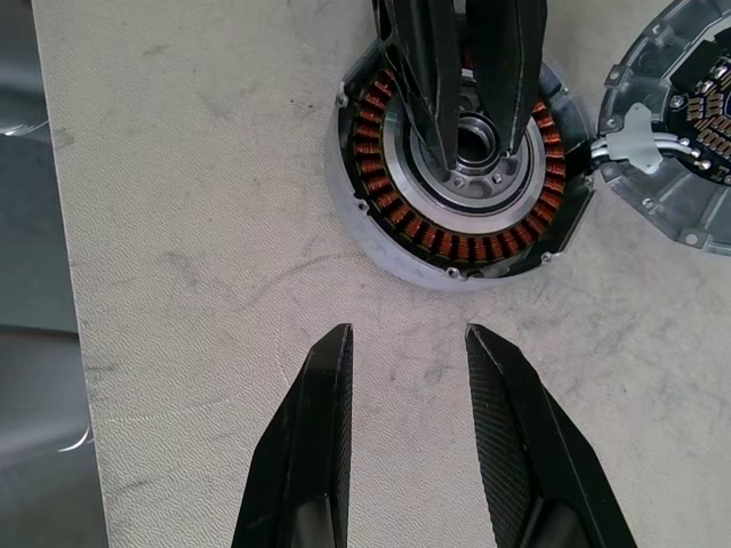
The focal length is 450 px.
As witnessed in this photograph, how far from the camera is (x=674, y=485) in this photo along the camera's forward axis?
166 mm

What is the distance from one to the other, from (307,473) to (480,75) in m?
0.127

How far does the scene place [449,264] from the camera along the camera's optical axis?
0.447 feet

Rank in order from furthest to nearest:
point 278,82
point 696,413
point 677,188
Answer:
point 696,413, point 278,82, point 677,188

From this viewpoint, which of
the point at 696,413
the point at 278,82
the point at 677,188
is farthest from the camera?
the point at 696,413

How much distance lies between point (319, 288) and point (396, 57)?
0.241ft

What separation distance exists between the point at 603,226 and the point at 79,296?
0.622 ft

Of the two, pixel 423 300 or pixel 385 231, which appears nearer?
pixel 385 231

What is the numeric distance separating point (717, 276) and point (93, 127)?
25.0cm

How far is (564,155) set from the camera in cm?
15.8

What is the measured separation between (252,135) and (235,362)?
0.076 metres

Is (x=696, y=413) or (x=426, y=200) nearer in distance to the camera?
(x=426, y=200)

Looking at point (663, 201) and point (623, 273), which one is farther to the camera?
point (623, 273)

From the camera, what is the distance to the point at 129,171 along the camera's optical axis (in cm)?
14.2

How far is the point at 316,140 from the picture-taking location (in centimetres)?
15.9

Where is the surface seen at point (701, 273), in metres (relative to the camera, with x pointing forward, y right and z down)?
(0.190, 0.147, 0.001)

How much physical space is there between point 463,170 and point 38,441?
0.299 meters

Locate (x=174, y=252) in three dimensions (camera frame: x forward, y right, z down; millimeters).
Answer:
(140, -58, -6)

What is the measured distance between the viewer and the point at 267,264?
5.73 inches

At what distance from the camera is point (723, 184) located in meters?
0.124

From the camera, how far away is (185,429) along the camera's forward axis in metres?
0.129

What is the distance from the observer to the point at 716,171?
0.126 meters

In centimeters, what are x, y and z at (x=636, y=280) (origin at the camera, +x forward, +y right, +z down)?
(18.1, 11.3, 0.4)
